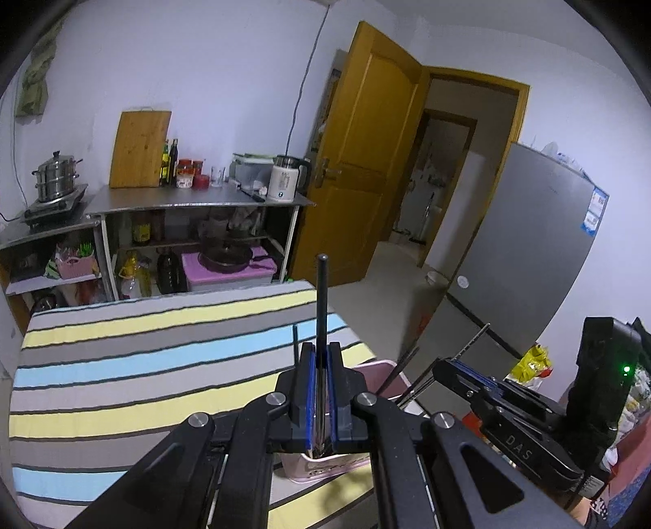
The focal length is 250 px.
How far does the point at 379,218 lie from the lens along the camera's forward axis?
194.0 centimetres

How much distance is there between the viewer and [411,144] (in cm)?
163.4

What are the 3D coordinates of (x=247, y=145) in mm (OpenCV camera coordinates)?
(-467, -875, 1345)

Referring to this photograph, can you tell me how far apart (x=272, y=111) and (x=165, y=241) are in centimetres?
103.3

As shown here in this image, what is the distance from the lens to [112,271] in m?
0.87

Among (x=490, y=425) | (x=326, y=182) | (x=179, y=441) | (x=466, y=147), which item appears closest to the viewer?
(x=179, y=441)

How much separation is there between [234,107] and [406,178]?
2.55 m

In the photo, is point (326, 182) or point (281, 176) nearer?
point (281, 176)

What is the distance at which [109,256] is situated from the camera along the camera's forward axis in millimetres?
832

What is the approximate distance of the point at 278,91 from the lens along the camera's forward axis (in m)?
1.22

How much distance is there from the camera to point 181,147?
1.11 metres

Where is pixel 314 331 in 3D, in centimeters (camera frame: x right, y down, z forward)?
(-1.7, 10.1, 53.3)

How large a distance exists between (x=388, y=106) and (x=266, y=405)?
179.2 cm

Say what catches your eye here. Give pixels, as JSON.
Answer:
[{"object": "black chopstick", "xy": [322, 301]}, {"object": "pink holder", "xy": [383, 373]}]

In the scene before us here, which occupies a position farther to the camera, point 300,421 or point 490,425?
point 490,425

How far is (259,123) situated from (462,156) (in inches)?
88.31

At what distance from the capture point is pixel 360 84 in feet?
3.63

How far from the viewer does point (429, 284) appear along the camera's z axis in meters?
2.61
